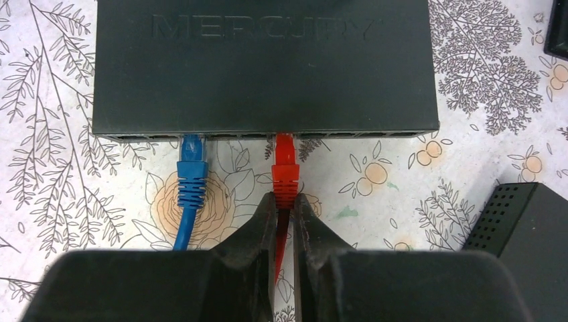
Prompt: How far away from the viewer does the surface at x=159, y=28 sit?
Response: about 5.1 in

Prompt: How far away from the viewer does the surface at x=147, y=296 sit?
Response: about 1.2 in

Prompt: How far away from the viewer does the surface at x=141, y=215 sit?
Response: about 5.8 in

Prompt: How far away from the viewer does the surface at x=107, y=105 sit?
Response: about 5.0 in

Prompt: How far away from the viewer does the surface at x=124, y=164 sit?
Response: about 5.8 in

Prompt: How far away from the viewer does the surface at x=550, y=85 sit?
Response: about 6.8 in

